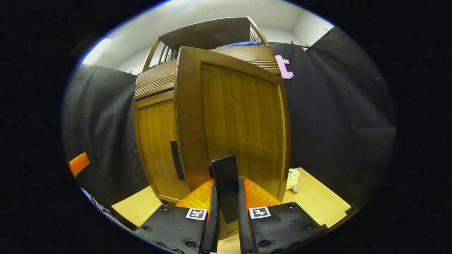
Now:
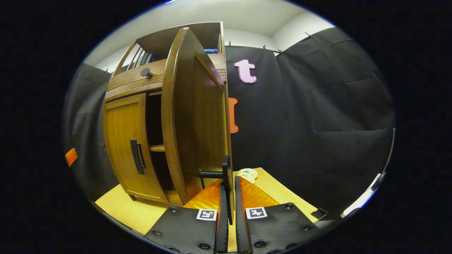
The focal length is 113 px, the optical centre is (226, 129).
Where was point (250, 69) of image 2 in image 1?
[285, 64]
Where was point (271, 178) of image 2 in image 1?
[312, 178]
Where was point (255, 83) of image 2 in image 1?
[293, 79]
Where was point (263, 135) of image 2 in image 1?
[306, 133]
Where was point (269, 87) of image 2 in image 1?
[307, 83]
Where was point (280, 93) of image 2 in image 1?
[318, 88]
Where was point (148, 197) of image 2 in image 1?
hidden
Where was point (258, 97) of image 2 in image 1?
[299, 93]
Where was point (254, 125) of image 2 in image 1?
[296, 122]
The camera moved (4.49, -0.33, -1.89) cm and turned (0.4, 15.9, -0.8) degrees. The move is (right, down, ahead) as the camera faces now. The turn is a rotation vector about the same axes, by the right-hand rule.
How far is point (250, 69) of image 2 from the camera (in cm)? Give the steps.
In image 1: (285, 64)
Lens distortion: too large to triangulate
Depth by eye ≈ 44.3 cm
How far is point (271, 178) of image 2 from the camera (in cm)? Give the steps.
In image 1: (312, 178)
Lens distortion: too large to triangulate
Depth by eye ≈ 35.5 cm
